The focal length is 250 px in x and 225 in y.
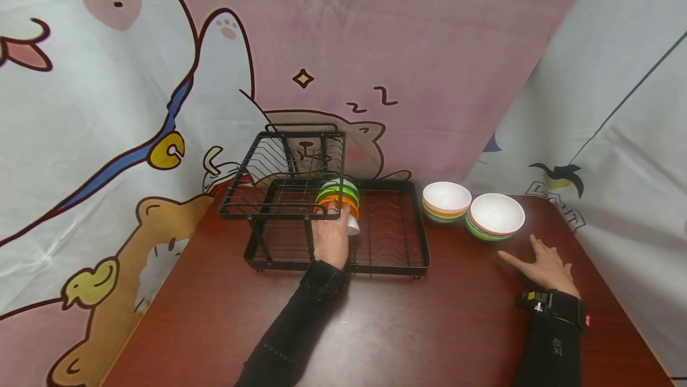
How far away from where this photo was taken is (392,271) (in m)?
0.55

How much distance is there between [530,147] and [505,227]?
0.23m

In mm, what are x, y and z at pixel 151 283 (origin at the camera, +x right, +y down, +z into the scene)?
(-455, 232, 584)

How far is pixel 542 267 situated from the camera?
0.52m

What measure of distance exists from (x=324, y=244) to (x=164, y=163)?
396 millimetres

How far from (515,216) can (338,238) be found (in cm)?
41.5

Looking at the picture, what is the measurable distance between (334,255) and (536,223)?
59.7 cm

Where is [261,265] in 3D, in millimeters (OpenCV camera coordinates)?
(-191, 181, 572)

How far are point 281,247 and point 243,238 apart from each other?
11.6 cm

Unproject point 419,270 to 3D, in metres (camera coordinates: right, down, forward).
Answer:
(0.167, 0.188, 0.554)

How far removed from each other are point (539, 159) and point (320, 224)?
579 millimetres

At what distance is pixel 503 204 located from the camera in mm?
575

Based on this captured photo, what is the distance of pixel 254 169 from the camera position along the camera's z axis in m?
0.80

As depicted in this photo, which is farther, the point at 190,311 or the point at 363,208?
the point at 363,208

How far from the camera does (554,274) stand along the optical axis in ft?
1.62

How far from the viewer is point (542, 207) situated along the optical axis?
0.72m

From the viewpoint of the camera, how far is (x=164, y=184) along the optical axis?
0.56 metres

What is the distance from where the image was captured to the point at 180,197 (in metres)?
0.61

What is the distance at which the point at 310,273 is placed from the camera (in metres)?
0.46
